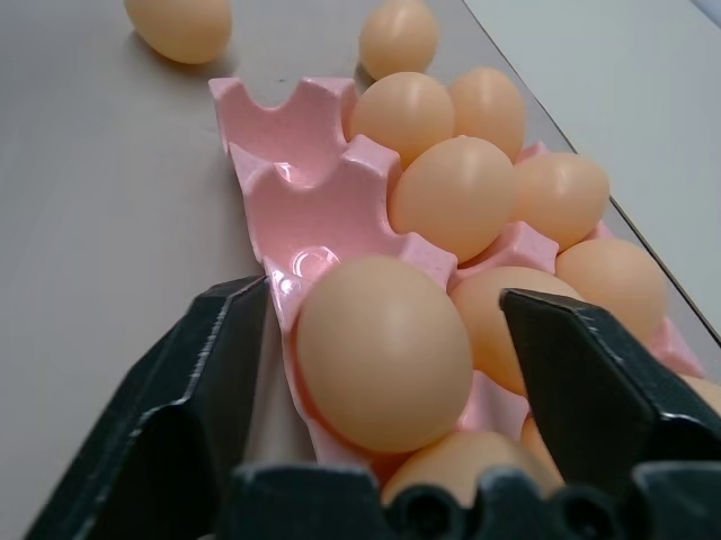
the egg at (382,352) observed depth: 3.8 inches
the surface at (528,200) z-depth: 6.4 inches
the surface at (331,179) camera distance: 6.1 inches
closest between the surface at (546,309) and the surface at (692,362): the surface at (546,309)
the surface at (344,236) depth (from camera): 6.1 inches
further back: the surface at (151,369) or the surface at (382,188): the surface at (382,188)
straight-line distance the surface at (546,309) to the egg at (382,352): 1.4 inches
